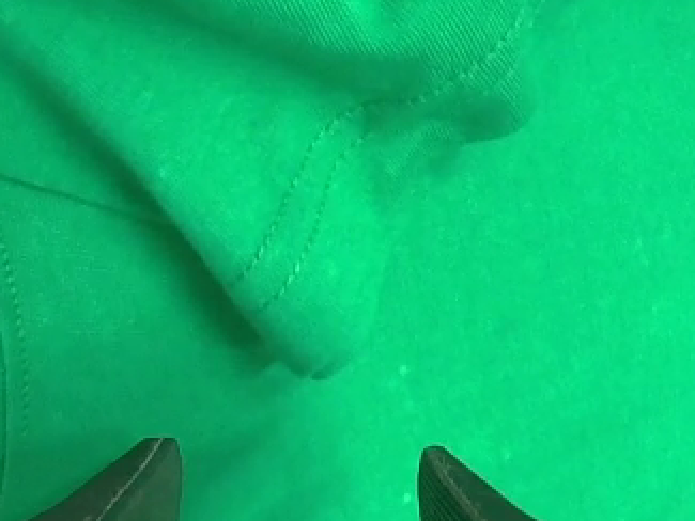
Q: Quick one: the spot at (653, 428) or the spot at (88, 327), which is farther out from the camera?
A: The spot at (653, 428).
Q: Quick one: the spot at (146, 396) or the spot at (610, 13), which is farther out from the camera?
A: The spot at (610, 13).
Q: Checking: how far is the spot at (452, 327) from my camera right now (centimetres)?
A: 18.9 cm.
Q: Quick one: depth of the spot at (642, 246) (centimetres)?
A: 21.0 cm.
